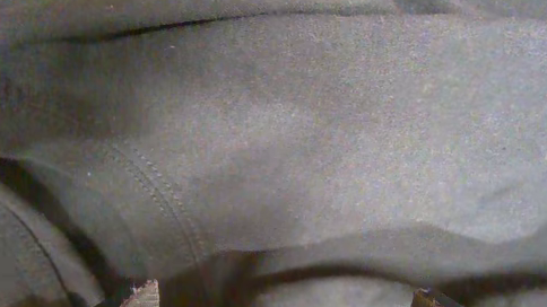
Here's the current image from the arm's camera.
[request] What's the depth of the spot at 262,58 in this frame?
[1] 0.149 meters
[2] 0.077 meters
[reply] [1] 0.149 meters
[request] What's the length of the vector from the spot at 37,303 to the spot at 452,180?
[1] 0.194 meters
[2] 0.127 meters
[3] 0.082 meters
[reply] [1] 0.194 meters
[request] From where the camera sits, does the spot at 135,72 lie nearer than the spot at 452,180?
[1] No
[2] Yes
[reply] [2] Yes
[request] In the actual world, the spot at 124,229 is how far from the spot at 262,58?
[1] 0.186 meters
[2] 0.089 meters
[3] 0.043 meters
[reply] [2] 0.089 meters
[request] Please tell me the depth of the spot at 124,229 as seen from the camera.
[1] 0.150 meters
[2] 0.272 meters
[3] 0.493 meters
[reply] [1] 0.150 meters
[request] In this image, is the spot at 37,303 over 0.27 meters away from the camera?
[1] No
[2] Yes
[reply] [1] No
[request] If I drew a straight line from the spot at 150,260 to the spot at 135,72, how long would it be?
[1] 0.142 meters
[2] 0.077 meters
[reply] [2] 0.077 meters
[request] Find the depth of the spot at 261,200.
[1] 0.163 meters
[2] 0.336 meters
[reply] [1] 0.163 meters
